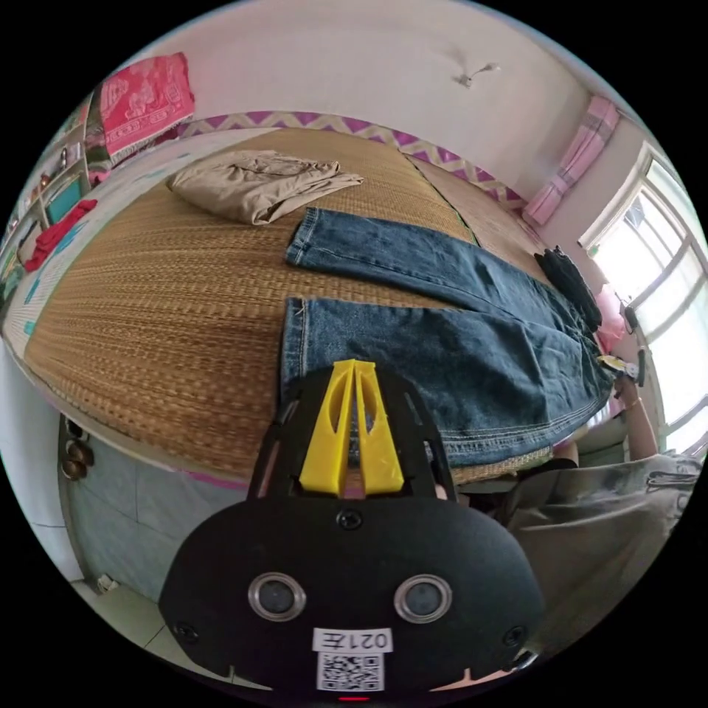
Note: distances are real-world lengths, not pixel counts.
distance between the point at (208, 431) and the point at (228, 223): 32.8 cm
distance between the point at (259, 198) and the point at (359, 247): 18.2 cm
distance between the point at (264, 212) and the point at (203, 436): 32.7 cm
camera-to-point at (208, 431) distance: 14.8 cm
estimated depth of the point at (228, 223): 26.5 cm
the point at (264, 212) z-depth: 26.5 cm
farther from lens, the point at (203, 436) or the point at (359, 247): The point at (359, 247)
